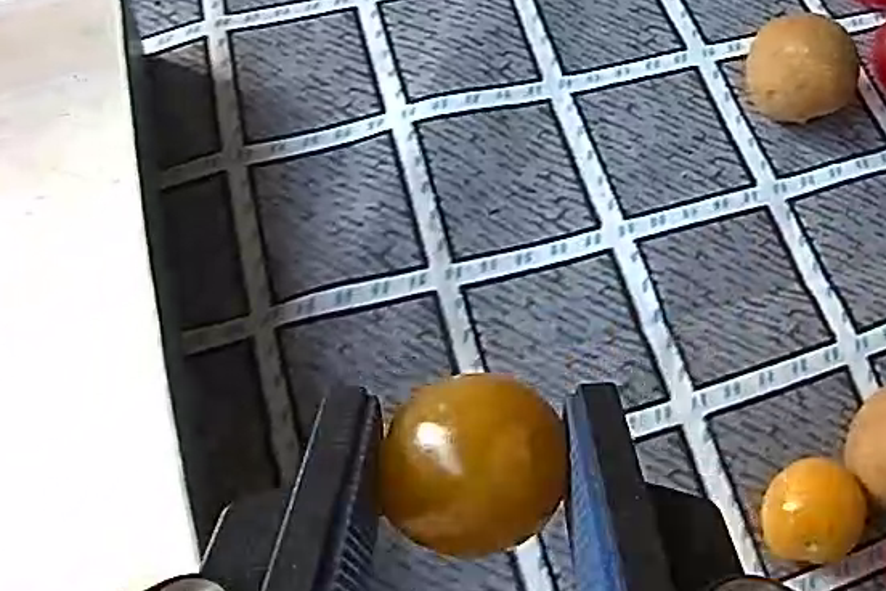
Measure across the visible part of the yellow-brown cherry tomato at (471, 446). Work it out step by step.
Physical size ≈ 2.2 cm
Opposite edges: (471, 374), (471, 558)
Size in pixels = 558 - 374 = 184 px
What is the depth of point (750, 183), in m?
0.225
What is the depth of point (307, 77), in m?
0.242
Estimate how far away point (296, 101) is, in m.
0.237
